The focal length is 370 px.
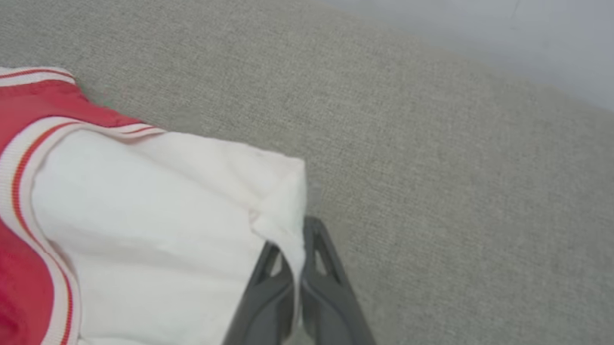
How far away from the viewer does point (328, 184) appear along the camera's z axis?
0.698ft

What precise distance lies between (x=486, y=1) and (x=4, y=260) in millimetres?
452

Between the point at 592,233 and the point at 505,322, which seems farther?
the point at 592,233

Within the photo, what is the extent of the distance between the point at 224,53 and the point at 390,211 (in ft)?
0.494

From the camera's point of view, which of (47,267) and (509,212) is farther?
(509,212)

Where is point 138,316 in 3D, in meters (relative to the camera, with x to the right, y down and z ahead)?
(-0.066, 0.056, 0.136)

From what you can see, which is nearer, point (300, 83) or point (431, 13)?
point (300, 83)

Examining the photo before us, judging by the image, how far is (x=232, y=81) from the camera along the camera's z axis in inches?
9.41

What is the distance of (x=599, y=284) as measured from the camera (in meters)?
0.212

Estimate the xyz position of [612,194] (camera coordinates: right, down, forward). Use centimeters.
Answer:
(20.6, 1.5, 24.8)

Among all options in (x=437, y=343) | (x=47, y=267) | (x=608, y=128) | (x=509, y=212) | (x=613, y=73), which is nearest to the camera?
(x=47, y=267)

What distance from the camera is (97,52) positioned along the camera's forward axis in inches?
9.28

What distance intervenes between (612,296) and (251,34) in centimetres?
28.2

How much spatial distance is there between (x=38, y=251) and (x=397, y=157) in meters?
0.191

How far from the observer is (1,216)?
0.423 feet

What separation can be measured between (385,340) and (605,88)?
1.381 feet

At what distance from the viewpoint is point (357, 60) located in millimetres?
269

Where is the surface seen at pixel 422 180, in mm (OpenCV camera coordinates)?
(70, 5, 225)

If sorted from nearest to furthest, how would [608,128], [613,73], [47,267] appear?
[47,267], [608,128], [613,73]

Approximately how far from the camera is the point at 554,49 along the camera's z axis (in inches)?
16.06

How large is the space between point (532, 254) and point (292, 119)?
0.163m

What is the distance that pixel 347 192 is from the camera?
0.212 meters

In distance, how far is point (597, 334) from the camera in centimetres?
19.7
